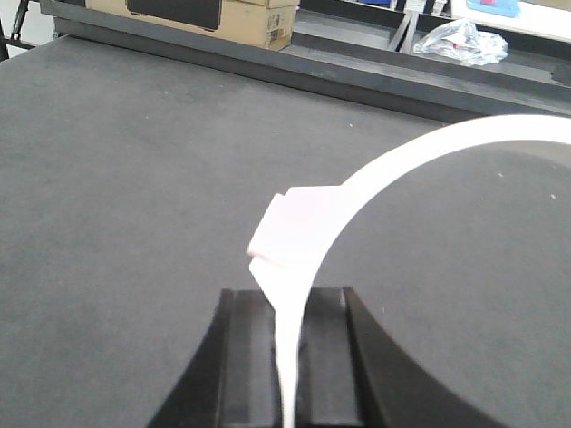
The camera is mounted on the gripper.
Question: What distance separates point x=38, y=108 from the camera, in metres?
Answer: 0.859 metres

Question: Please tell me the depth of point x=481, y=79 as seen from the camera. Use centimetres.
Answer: 117.6 centimetres

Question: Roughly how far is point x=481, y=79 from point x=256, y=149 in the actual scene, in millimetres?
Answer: 696 millimetres

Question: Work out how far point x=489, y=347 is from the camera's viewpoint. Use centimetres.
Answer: 54.7 centimetres

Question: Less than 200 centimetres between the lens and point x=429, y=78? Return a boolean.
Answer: True

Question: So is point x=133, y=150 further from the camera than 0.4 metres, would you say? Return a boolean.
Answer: True

